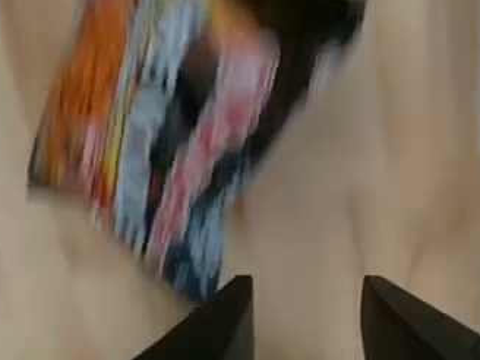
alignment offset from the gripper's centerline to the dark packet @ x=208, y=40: Left: 0.031 m, then up: 0.056 m.
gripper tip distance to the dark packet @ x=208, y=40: 0.105 m.
